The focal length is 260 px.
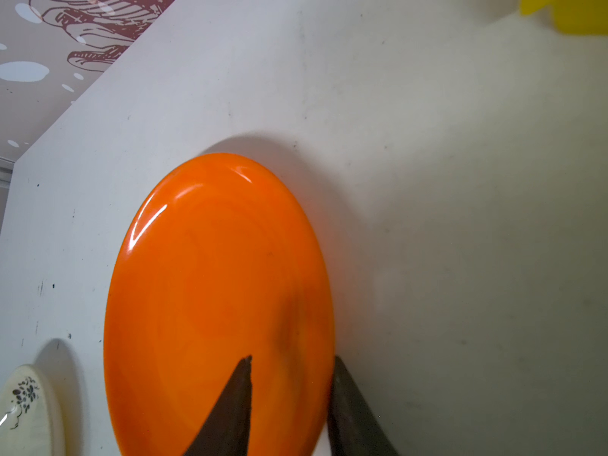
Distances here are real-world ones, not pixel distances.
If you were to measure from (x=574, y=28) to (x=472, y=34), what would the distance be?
1.06 inches

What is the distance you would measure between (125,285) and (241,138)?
0.111 meters

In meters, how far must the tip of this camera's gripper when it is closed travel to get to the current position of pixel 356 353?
0.025

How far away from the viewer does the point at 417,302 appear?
9.0 cm

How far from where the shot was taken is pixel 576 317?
0.073 meters

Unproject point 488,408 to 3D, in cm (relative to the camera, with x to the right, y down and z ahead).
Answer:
(5.3, 4.9, 7.8)

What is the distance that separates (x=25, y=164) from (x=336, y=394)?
1.833 ft

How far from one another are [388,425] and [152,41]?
30.7 cm

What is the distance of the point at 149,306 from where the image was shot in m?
0.149

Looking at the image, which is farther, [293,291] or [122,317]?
[122,317]

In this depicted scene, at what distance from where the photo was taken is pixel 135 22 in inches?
9.58

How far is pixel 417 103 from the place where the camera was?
101 millimetres

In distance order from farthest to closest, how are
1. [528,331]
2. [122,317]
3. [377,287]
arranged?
1. [122,317]
2. [377,287]
3. [528,331]

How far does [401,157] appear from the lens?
0.100 meters

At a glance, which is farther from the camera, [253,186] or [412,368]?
[253,186]

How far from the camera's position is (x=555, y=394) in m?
0.072

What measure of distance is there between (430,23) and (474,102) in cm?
3.7

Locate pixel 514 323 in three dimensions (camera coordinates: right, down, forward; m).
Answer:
(0.061, 0.026, 0.078)

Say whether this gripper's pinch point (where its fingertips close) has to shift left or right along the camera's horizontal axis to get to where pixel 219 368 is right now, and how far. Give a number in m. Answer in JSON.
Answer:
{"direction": "left", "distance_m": 0.036}

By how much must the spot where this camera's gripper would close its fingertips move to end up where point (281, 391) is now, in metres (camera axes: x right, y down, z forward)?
(-0.004, 0.012, 0.008)

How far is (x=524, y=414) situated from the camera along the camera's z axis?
0.244 ft

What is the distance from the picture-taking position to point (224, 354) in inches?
4.78

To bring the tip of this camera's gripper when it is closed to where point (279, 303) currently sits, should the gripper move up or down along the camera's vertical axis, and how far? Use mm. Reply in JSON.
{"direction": "up", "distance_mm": 20}

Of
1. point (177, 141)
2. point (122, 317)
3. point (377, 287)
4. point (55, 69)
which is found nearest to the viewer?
point (377, 287)

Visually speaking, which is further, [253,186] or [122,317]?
[122,317]

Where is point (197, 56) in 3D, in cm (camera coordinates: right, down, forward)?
(-7.9, -11.9, 18.3)

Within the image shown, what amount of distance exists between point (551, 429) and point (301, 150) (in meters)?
0.119
